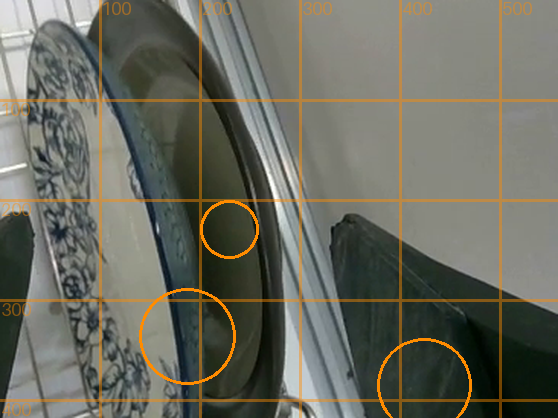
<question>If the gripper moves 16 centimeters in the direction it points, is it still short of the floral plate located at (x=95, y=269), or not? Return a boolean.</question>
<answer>false</answer>
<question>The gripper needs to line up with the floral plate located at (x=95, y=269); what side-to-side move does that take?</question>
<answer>5.2 centimeters left</answer>
